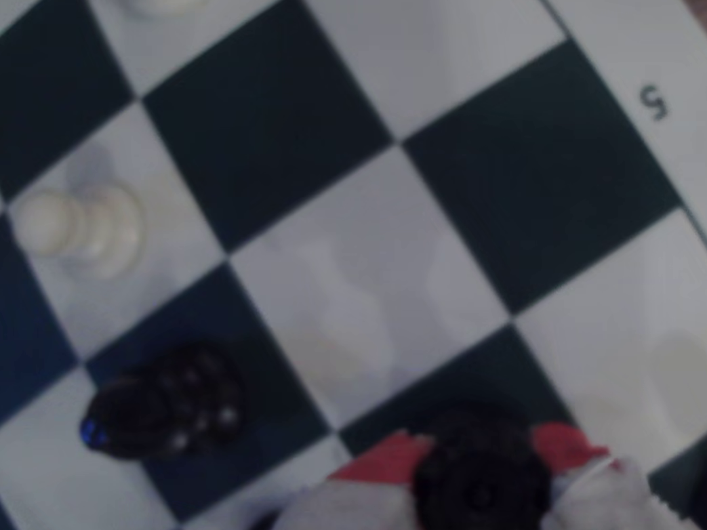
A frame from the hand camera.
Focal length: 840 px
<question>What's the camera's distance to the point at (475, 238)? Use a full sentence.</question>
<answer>The point at (475, 238) is at a depth of 5.7 inches.</answer>
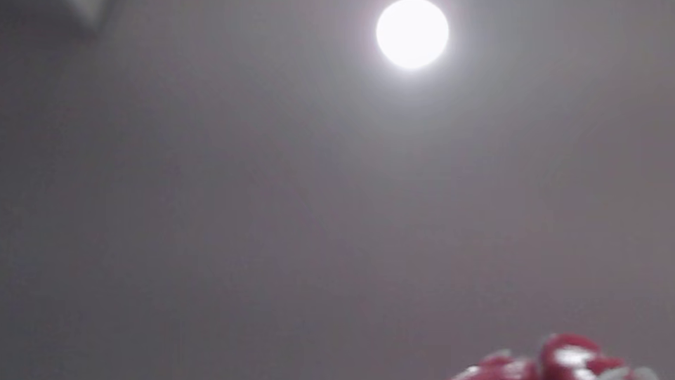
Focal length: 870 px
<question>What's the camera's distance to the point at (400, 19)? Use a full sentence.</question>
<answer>The point at (400, 19) is at a depth of 39.8 inches.</answer>
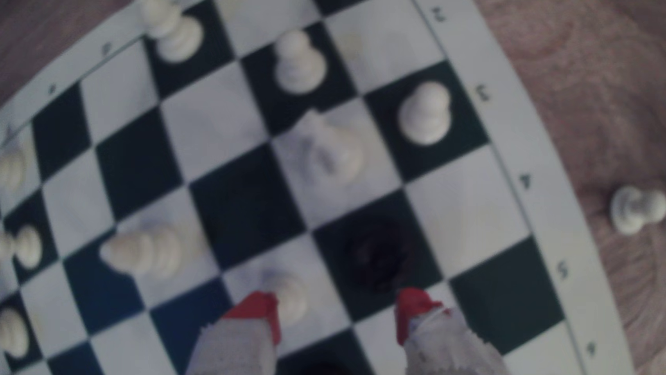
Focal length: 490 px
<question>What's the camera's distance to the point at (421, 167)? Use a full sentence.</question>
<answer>The point at (421, 167) is at a depth of 6.9 inches.</answer>
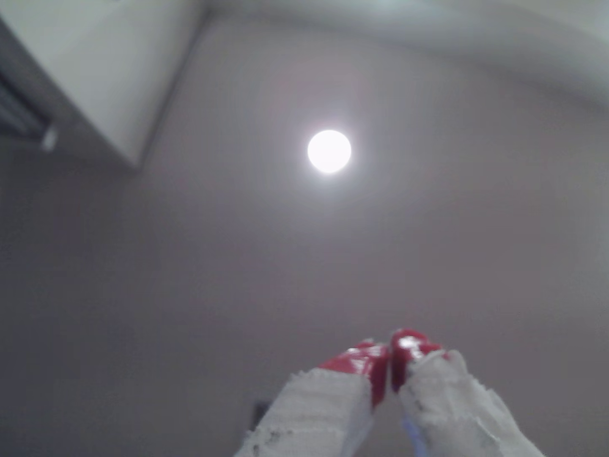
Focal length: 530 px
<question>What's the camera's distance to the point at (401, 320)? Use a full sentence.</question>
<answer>The point at (401, 320) is at a depth of 38.9 inches.</answer>
